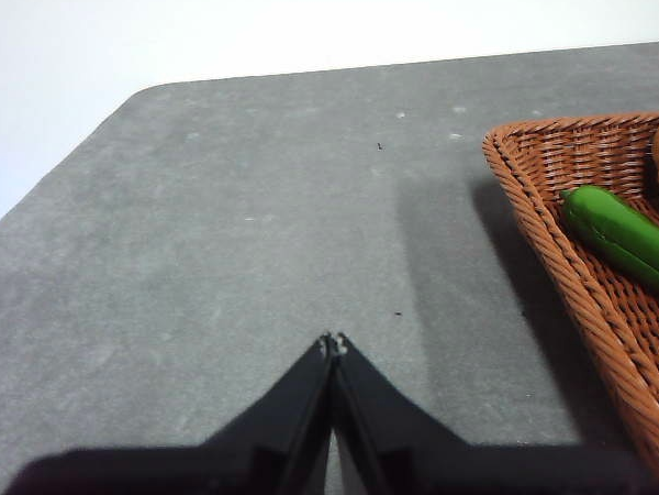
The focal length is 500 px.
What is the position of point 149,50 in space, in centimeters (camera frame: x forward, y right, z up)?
(71.8, -25.6, 28.2)

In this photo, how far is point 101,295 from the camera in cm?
34.6

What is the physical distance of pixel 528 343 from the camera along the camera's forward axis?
0.274 meters

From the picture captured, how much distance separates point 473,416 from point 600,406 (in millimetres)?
60

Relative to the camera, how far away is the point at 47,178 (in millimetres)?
511

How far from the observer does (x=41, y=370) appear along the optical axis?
29.4 cm

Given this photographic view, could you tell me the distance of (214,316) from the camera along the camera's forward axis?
31.7 centimetres

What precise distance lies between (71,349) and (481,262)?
26.6 centimetres

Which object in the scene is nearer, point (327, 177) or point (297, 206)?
point (297, 206)

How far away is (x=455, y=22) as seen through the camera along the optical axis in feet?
2.272

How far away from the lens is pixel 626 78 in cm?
58.6

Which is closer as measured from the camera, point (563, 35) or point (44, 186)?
point (44, 186)

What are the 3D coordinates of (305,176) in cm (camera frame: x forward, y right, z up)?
(46.4, -2.2, 6.6)

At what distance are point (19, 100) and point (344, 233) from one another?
0.636m

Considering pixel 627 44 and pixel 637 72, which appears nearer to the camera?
pixel 637 72

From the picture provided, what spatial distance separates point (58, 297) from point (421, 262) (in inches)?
9.90

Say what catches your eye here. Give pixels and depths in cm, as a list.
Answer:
- wicker basket [589,282]: 21.8 cm

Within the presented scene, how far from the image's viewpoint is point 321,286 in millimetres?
331
